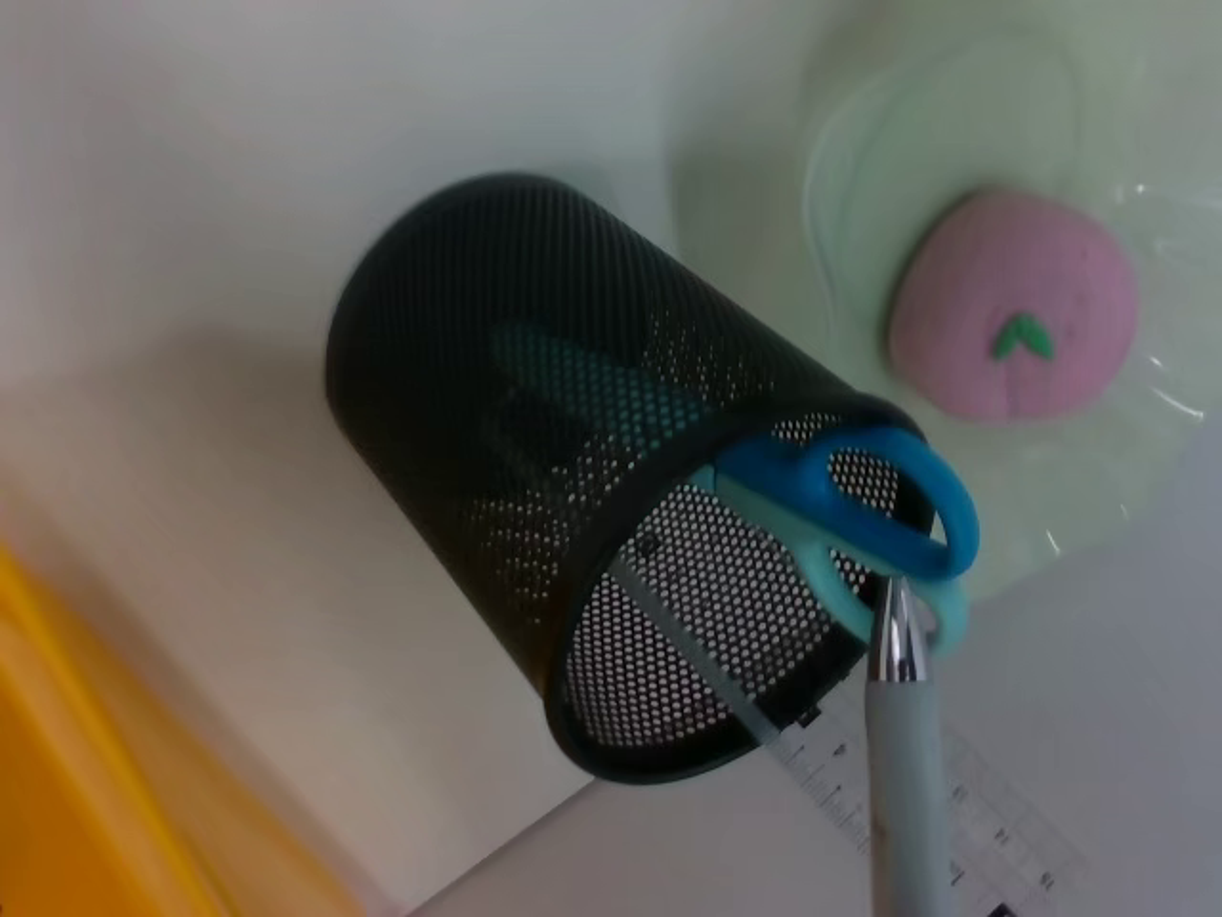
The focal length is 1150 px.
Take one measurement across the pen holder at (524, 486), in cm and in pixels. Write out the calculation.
True size ≈ 13.0 cm
Edges: (336, 313), (851, 663)
Size in the image = √((851 − 336)² + (663 − 313)²) = 623 px
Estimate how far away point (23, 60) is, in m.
0.191
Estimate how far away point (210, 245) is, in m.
0.225
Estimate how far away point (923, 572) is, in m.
0.195
